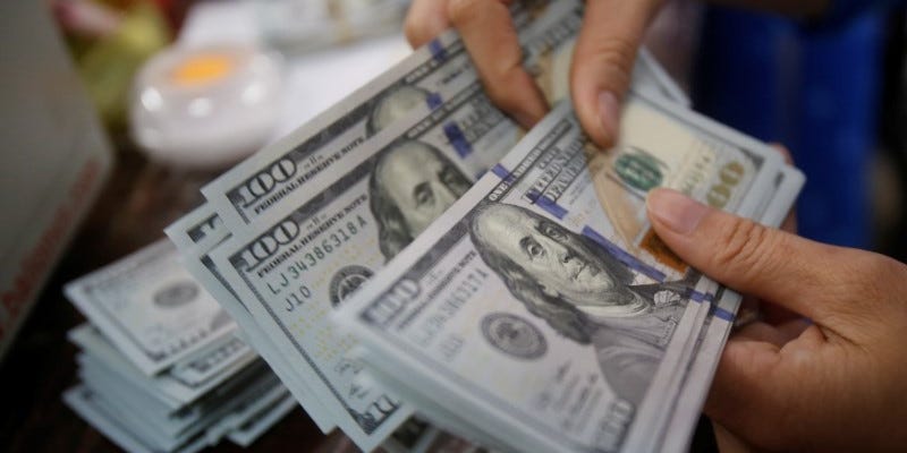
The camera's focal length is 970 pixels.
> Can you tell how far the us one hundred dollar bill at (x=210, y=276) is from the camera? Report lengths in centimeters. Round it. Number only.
24
